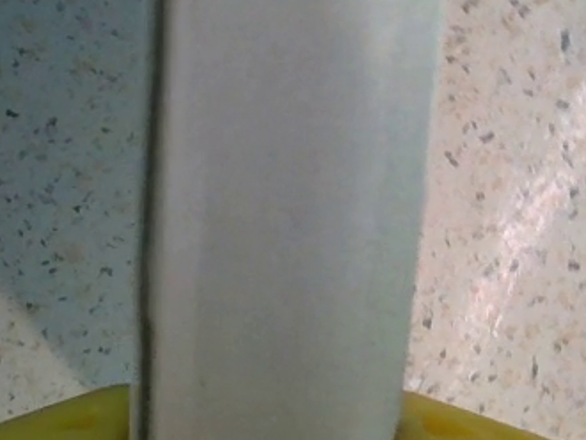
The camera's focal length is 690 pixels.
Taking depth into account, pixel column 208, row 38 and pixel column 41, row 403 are 177 mm apart.
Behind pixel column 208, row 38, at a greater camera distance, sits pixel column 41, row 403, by 146 mm.
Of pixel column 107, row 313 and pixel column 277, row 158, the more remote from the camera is pixel column 107, row 313.
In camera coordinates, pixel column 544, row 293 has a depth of 209 mm.
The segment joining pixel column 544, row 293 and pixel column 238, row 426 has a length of 160 mm.
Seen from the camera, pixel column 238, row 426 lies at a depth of 70 mm.
